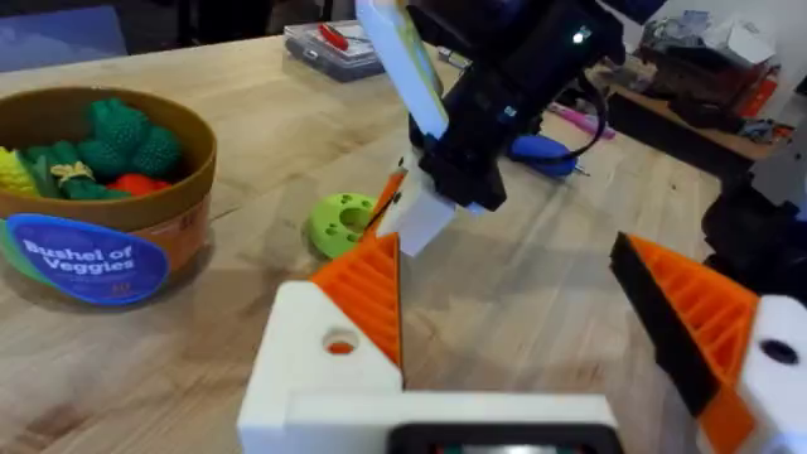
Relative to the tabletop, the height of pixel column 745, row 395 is 222 millimeters.
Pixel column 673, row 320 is 215 millimeters above the tabletop.
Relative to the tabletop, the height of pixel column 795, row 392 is 226 millimeters.
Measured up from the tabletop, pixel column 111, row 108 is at 96 millimeters.
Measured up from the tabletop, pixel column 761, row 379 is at 225 millimeters.
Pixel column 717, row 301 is 221 millimeters above the tabletop.
